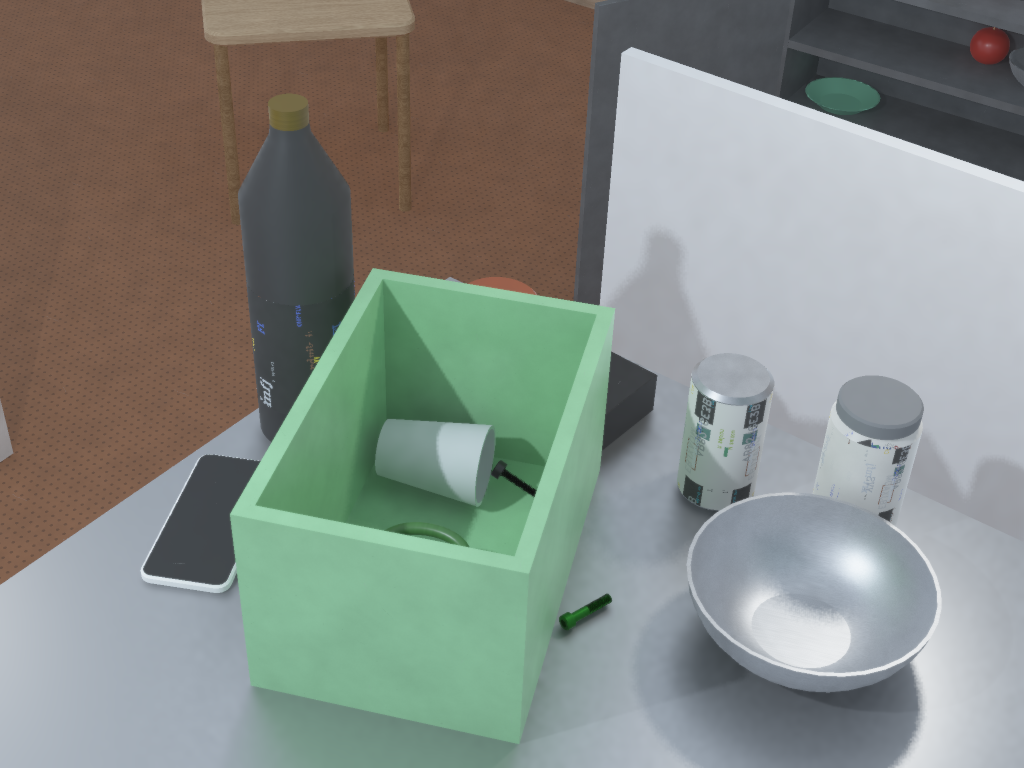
Let me check the distance from the cup at pixel <438, 457> to the can at pixel <724, 430>. Roughly 0.230 meters.
Depth of the phone at pixel <201, 528> from the viewer? 1.153 meters from the camera.
Taking 1.5 meters as the threshold, is the cup at pixel <438, 457> beyond it from the camera? Return a boolean. false
